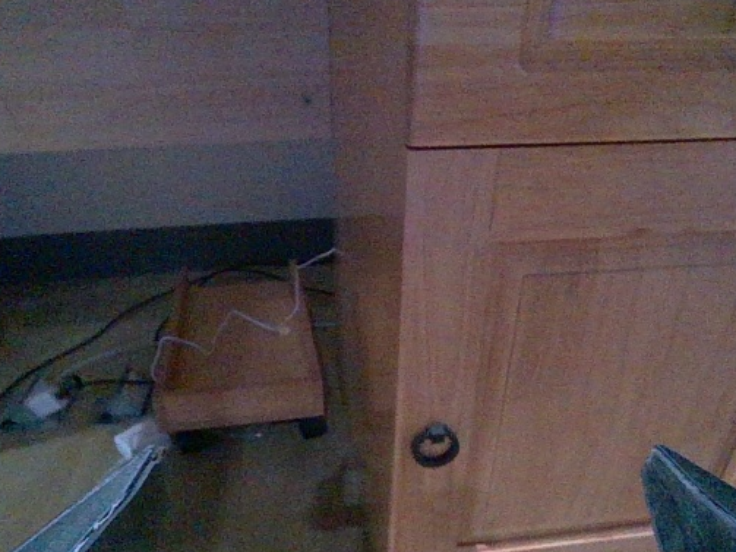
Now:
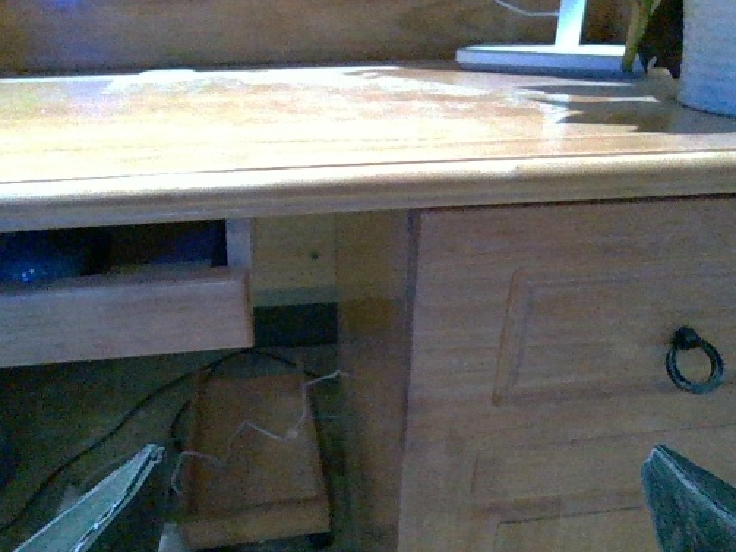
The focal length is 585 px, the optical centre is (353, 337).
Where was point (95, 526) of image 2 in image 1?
on the gripper
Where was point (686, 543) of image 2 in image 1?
on the gripper
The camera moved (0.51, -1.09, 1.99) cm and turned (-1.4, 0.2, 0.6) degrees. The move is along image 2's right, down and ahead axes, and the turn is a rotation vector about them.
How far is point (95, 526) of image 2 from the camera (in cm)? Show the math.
Same point in image 1: it moves with the camera, so can't triangulate
Estimated depth ≈ 7.7 cm
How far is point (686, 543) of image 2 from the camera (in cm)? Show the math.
Same point in image 1: it moves with the camera, so can't triangulate
Estimated depth ≈ 8.9 cm
